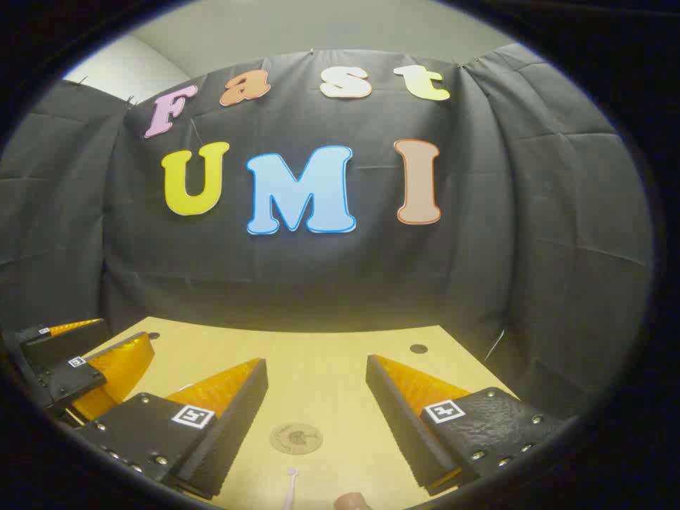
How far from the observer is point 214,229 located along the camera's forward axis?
2.235 ft

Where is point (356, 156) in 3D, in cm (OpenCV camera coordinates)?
(5.6, -33.2, 62.4)

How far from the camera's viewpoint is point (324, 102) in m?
0.603

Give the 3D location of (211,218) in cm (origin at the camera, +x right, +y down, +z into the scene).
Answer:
(-43.2, -14.4, 67.6)

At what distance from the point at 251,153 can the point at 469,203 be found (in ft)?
2.401

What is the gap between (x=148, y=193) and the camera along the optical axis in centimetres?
61.2

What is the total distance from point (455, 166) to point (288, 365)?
821 millimetres

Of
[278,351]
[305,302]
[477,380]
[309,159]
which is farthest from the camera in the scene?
[305,302]

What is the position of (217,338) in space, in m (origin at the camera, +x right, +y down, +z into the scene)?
(-0.372, 0.296, 0.585)

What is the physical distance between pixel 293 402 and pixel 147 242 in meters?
0.811

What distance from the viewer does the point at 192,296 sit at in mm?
700

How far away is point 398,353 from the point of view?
566 millimetres

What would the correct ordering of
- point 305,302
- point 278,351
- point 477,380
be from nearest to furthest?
point 477,380, point 278,351, point 305,302

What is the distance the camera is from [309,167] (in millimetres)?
638

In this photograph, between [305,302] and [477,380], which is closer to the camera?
[477,380]

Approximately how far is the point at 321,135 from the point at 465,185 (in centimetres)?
48.9

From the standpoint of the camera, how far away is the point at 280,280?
0.705m

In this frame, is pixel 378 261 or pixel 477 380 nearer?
pixel 477 380

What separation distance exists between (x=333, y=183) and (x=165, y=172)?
25.15 inches

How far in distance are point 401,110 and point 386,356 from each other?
864 mm

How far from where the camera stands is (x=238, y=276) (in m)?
0.706

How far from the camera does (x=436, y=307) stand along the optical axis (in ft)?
2.294
